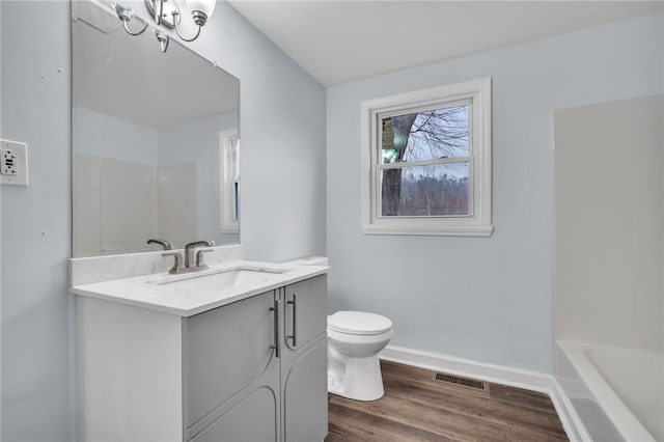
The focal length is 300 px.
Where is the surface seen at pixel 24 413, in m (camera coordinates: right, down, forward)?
(-0.94, 0.59, 0.93)

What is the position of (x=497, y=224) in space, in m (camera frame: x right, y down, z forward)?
(1.16, 0.03, 2.12)

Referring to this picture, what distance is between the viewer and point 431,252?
231cm

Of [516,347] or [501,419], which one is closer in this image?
[501,419]

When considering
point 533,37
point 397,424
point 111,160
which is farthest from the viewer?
point 533,37

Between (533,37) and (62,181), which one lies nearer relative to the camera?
(62,181)

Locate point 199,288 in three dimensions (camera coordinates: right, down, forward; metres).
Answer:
(-0.57, 0.29, 1.31)

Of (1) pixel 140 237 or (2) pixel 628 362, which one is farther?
(2) pixel 628 362

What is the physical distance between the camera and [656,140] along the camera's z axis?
1.63 metres

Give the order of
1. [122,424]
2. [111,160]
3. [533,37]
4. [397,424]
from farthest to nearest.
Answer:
[533,37] → [397,424] → [111,160] → [122,424]

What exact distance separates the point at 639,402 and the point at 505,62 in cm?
207

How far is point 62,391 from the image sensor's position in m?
1.01

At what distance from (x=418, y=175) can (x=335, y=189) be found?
0.71 meters

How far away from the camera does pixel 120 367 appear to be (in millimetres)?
916

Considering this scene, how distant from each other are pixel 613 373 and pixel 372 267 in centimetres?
153

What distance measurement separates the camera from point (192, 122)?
1.50m

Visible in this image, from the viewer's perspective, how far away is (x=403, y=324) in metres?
2.41

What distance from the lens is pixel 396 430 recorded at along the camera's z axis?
5.25 ft

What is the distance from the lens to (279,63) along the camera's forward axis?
2096 millimetres

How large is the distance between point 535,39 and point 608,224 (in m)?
1.27

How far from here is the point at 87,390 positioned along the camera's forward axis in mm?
1009

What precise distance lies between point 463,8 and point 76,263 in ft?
7.29

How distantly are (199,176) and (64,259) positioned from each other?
0.66 m
